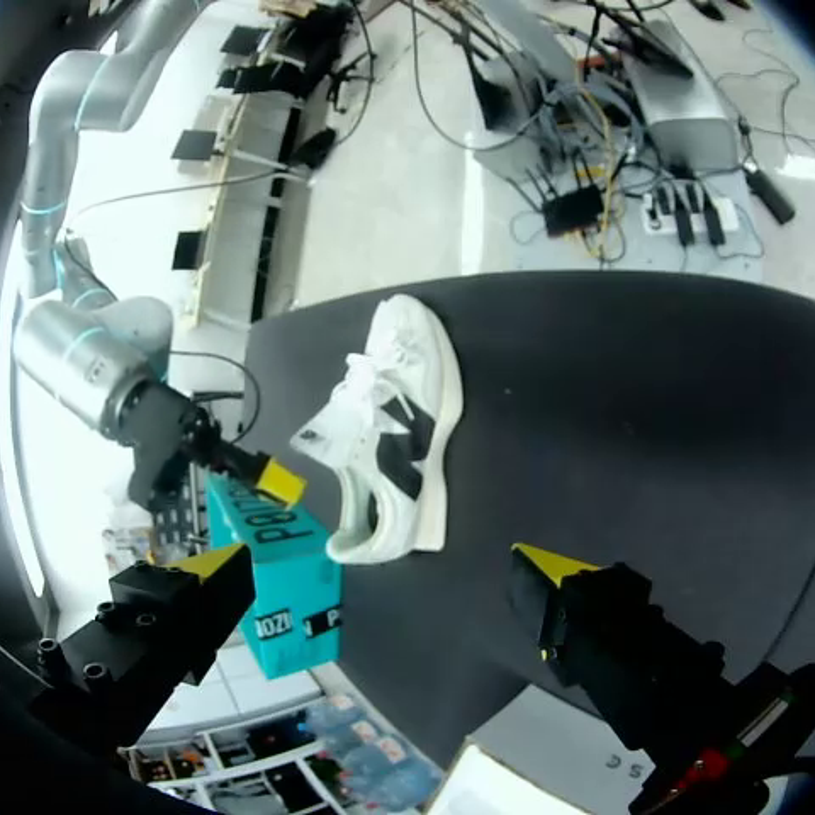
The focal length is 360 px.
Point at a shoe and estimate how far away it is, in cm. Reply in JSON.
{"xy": [382, 432], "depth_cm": 34.4}
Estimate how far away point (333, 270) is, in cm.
213.0
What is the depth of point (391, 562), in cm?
46.2
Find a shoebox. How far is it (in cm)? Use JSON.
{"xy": [291, 623], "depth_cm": 52.3}
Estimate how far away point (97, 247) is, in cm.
211.9
